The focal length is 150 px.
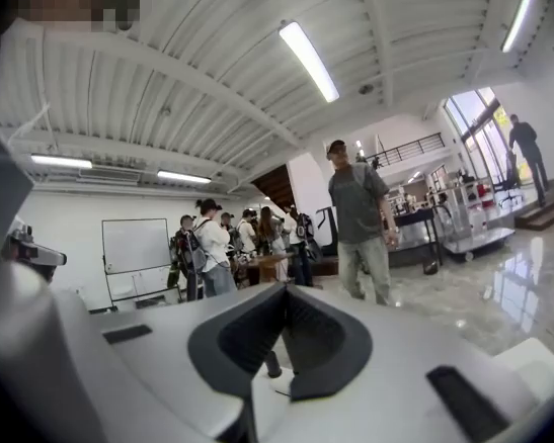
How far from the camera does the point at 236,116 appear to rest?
204.2 centimetres

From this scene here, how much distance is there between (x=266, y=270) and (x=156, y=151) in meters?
3.29

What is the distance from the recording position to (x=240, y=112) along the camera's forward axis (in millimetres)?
1972

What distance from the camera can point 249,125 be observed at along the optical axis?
232.5 centimetres

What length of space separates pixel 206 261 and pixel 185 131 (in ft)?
6.90

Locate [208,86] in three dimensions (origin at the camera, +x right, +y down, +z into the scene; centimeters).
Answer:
(-81.5, -150.5, 126.9)

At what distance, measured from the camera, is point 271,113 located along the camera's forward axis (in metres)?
2.12

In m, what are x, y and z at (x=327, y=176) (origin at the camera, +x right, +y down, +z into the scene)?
(0.979, -0.866, 2.758)

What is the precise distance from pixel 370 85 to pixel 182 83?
2.30m

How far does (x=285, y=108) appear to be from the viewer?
204.7cm

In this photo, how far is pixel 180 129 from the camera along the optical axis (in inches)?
78.60

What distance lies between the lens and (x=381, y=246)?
1064mm

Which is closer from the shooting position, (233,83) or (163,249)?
(233,83)

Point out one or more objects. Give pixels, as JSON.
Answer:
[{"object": "dark post", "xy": [271, 363]}]

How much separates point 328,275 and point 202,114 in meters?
3.54

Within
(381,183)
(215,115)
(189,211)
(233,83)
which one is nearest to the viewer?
(381,183)

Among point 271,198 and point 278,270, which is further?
point 271,198

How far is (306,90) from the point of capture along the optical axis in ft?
5.59
